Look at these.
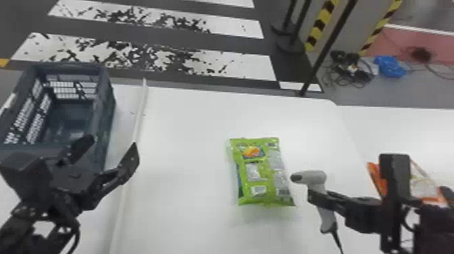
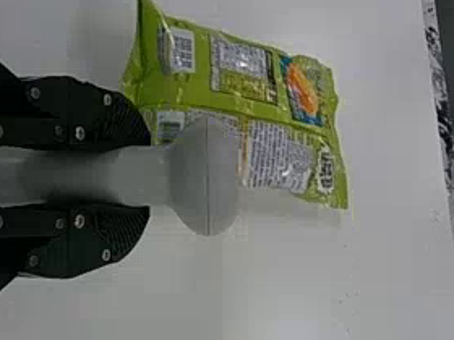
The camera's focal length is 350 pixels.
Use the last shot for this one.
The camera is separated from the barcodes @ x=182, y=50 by 11.1 inches.
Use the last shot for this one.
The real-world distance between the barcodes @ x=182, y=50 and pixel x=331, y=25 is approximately 10.7 inches.
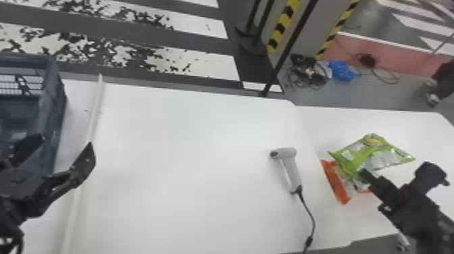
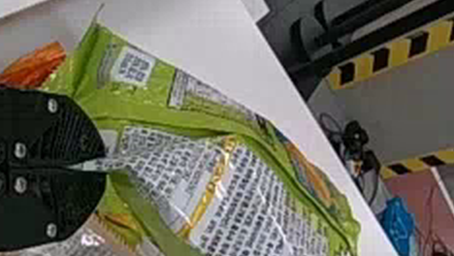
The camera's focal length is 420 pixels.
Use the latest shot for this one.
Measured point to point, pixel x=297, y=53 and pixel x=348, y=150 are 22.2 inches apart.
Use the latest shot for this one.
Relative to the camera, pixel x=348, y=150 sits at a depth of 86.0 inches.
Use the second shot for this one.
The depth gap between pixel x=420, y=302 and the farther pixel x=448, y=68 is 63.7 inches.
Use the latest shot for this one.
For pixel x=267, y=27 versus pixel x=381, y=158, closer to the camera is pixel x=267, y=27.
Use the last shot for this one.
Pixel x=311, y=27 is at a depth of 89.7 inches.
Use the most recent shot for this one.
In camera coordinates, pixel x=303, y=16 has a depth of 89.0 inches.
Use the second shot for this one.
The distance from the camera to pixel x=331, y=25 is 18.2 inches.
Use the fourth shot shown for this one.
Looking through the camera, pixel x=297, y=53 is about 85.7 inches away.
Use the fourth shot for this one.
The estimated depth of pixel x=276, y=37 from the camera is 81.6 inches.
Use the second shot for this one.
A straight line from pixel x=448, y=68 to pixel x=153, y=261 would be 92.7 inches long.
